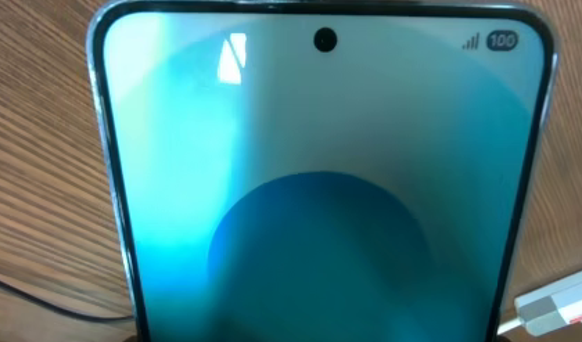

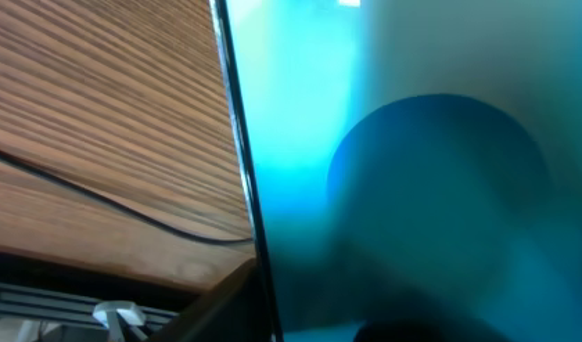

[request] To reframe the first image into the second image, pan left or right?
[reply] Left
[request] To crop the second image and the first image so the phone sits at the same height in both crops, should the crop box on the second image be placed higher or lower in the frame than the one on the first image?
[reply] Higher
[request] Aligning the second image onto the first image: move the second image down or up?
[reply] Down
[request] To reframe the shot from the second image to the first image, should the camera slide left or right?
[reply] Right
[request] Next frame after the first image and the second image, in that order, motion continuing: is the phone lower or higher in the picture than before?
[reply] Higher
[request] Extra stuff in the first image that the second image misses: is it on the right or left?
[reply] Right
